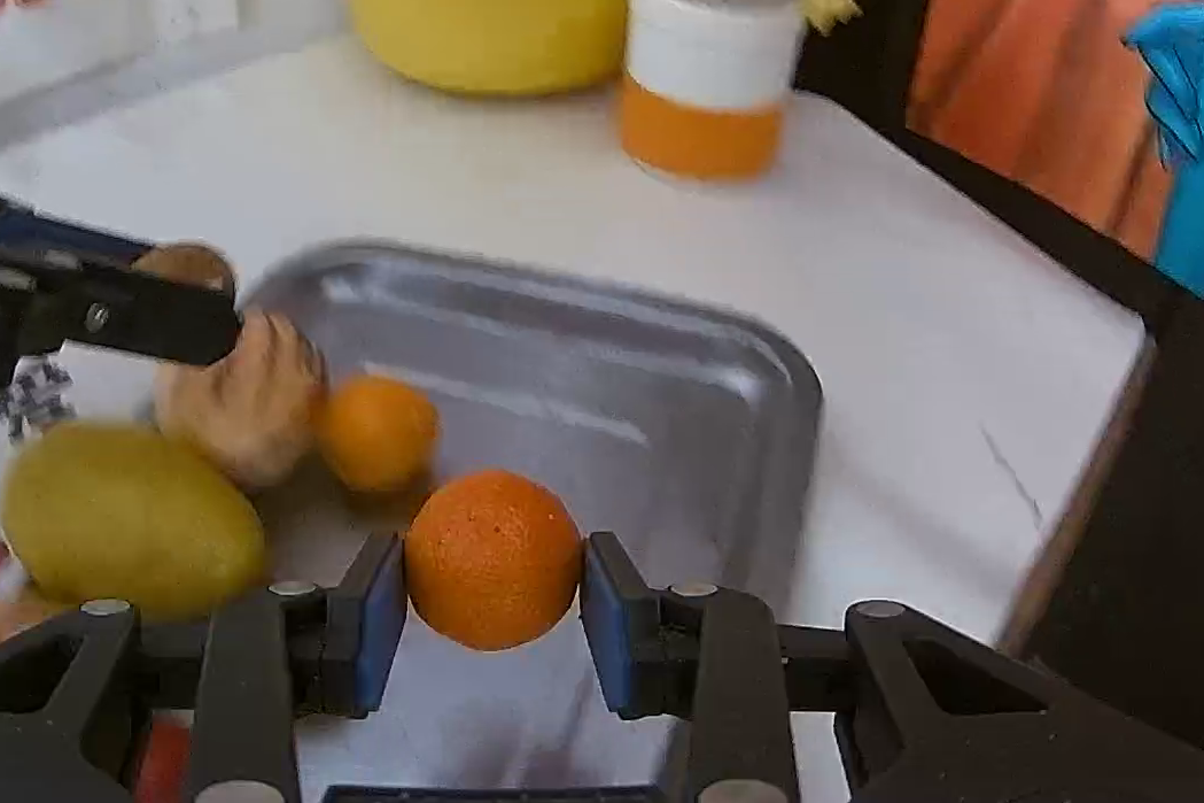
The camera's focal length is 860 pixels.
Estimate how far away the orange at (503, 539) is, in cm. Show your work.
Physical size ≈ 3.0 cm
Endpoints: (453, 640), (532, 482)
Size in the image = √((532 - 453)² + (640 - 482)²) = 177 px
Distance = focal length · physical size / size in the image = 860 · 3.0 / 177 = 14.6 cm
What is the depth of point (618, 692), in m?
0.103
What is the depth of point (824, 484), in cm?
25.7
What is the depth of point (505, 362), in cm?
29.5
